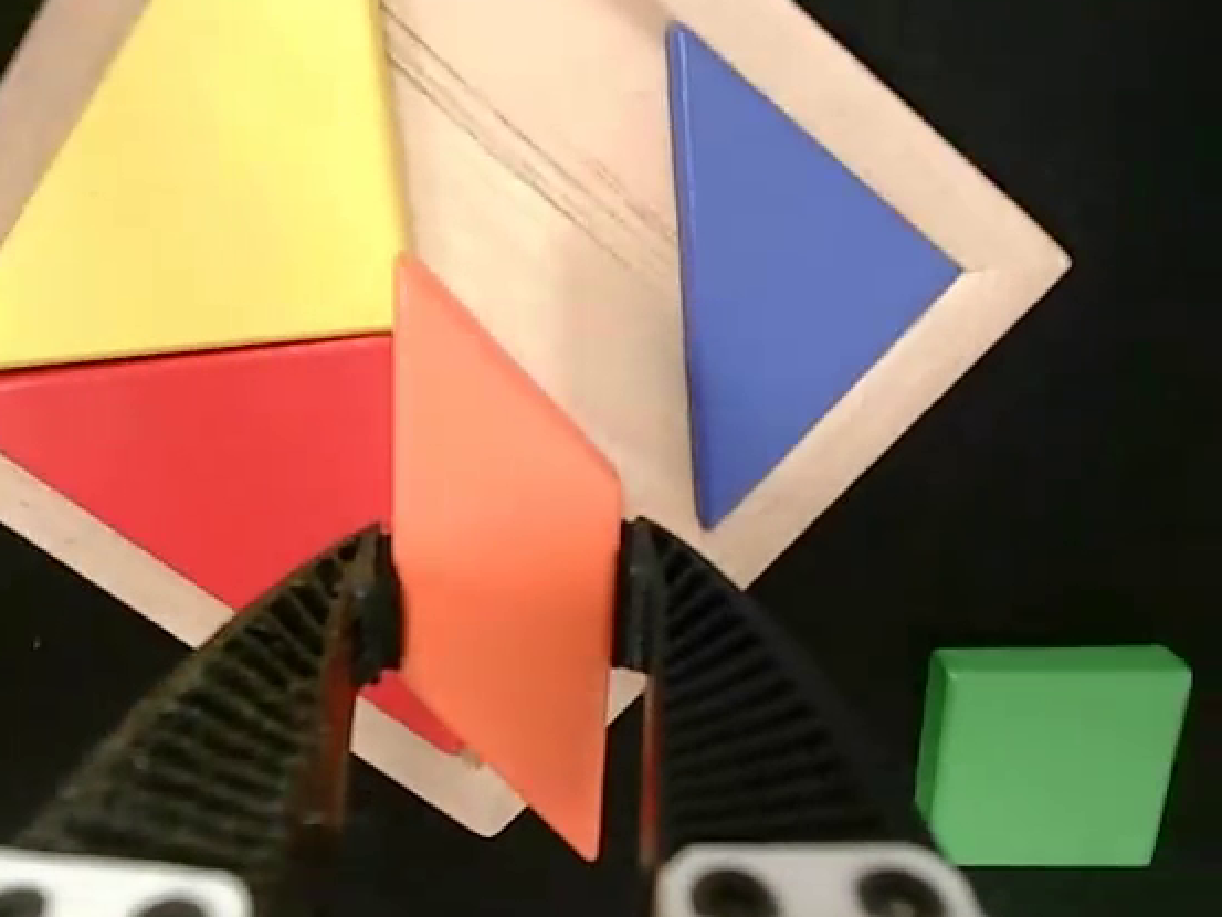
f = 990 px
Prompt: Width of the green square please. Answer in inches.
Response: 1.5

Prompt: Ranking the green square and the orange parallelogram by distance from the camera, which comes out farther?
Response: green square

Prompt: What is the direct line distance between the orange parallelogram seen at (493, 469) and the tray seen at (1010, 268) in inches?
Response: 2.8

